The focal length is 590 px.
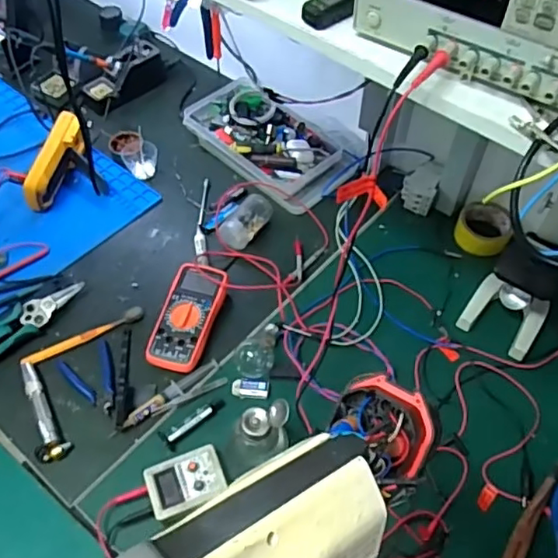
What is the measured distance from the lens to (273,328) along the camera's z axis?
903 mm

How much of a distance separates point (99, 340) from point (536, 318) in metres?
0.68

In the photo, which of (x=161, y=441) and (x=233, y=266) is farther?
(x=233, y=266)

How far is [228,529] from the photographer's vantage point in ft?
0.88

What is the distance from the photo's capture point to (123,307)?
0.95 metres

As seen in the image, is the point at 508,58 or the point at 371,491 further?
the point at 508,58

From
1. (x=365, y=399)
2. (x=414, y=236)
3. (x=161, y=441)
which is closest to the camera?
(x=365, y=399)

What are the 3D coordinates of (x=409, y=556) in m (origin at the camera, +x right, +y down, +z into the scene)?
(0.161, 0.340, 0.722)

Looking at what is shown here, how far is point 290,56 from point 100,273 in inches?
26.67

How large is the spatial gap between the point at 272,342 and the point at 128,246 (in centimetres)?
33.3

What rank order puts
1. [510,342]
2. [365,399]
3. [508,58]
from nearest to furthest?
[365,399]
[508,58]
[510,342]

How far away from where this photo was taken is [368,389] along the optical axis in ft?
1.36

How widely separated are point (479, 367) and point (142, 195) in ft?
2.19

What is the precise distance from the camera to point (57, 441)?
797 millimetres

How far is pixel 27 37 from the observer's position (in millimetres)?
1230

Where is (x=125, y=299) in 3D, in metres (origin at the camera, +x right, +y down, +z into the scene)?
(-0.251, 0.034, 0.963)

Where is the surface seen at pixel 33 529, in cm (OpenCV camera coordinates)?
(-31.4, 32.1, 75.4)

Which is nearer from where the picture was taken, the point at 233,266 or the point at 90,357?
the point at 90,357

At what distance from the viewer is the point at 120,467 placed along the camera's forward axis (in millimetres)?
796

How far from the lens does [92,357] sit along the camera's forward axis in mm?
886

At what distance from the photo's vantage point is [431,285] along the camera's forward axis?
0.98 metres

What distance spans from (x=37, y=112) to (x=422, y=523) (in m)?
1.03

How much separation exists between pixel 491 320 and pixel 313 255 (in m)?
0.31
